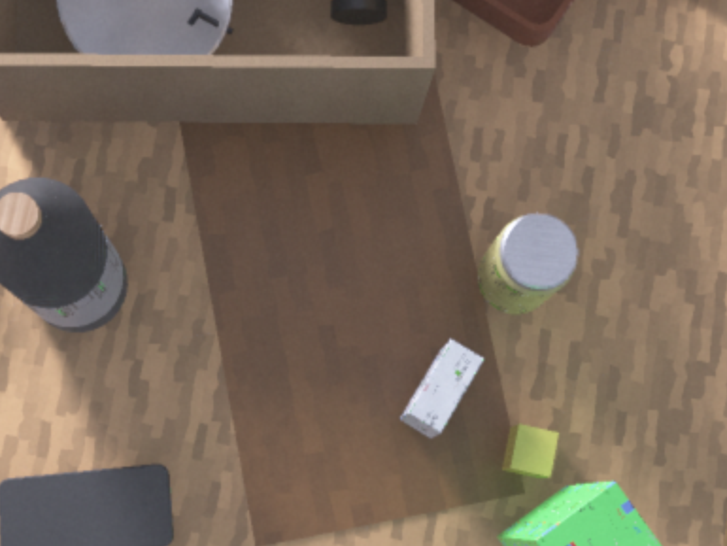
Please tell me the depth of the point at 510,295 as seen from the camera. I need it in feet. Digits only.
4.0

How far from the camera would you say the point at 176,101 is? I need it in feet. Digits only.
4.1

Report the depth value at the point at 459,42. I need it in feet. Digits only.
4.5

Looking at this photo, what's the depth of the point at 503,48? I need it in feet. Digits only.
4.5

